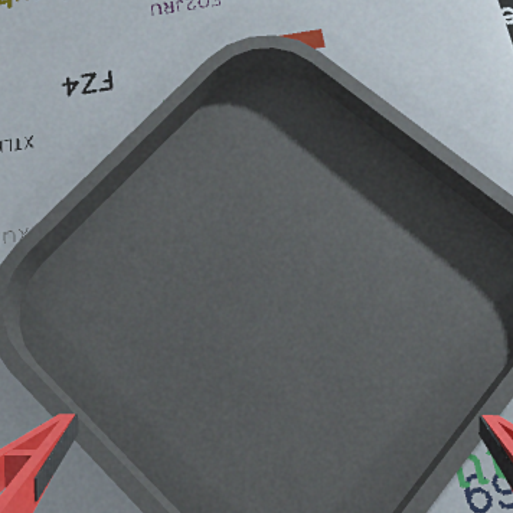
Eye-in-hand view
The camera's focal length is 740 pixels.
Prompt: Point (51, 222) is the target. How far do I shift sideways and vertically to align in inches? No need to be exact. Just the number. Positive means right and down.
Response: -4, -1

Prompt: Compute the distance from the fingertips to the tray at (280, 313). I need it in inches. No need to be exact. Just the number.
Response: 7

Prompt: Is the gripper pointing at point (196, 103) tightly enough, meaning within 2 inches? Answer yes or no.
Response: No.

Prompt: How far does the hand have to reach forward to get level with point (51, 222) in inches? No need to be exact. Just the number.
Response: 7

